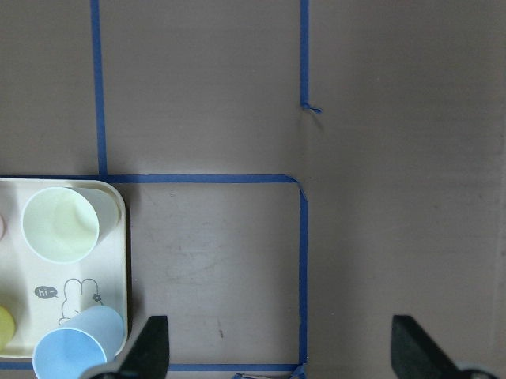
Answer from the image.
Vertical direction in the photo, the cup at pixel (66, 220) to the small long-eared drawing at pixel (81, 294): down.
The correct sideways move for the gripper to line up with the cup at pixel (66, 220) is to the left.
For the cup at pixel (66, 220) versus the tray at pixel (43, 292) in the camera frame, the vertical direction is up.
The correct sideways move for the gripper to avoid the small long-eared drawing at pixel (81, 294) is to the right.
